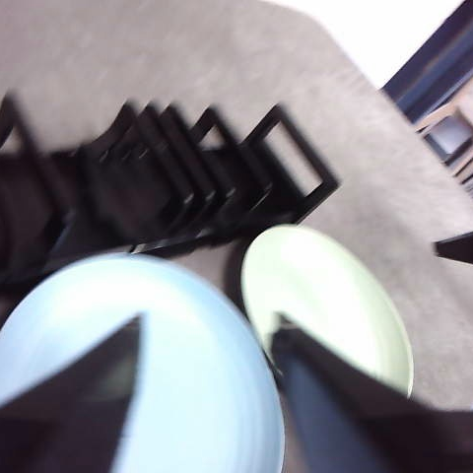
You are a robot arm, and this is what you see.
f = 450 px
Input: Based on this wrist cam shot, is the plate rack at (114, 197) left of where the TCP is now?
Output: yes
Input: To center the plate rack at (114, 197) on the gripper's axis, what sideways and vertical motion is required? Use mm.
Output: left 80 mm, down 30 mm
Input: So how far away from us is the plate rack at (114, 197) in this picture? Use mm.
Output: around 379 mm
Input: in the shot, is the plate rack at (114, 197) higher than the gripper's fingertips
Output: yes
